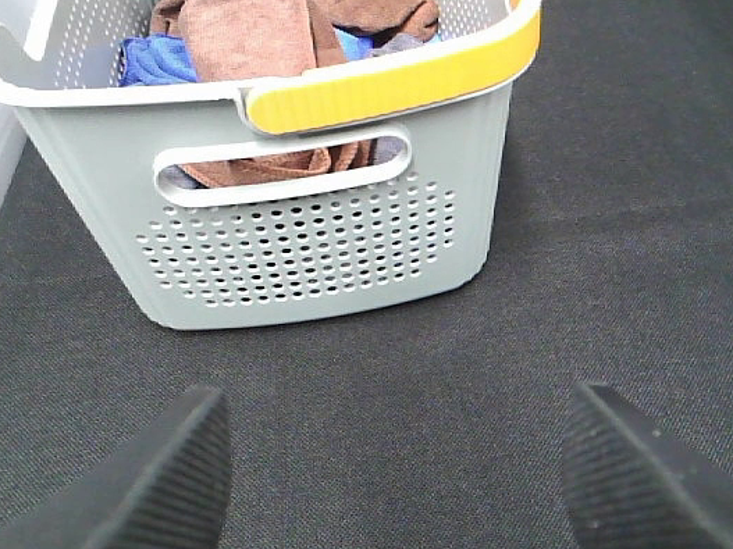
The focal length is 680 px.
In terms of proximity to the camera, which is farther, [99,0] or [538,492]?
[99,0]

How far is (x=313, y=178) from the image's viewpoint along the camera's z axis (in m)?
0.335

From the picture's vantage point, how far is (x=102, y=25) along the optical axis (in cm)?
48.5

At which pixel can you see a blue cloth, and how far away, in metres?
(155, 59), 0.493 metres

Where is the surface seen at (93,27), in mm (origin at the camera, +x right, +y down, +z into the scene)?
(-183, -167, 470)

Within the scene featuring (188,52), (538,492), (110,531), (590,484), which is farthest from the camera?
(188,52)

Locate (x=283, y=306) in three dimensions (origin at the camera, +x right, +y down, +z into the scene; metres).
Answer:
(-0.050, 0.019, 0.413)

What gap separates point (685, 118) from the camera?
0.531 meters

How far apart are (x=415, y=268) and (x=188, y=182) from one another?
0.140 m

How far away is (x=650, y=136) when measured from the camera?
1.712 ft

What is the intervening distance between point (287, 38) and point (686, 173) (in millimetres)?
301

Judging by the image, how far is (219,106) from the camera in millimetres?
286

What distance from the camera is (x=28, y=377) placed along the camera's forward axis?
0.428 m

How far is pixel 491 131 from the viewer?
1.108ft

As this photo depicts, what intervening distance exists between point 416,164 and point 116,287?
0.240 meters

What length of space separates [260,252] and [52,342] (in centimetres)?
16.6

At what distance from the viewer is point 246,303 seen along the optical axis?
0.409m

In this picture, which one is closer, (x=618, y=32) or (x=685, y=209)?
(x=685, y=209)

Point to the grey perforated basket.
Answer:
(299, 228)

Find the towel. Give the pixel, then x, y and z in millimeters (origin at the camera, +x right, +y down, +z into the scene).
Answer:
(252, 21), at (-77, -170, 463)
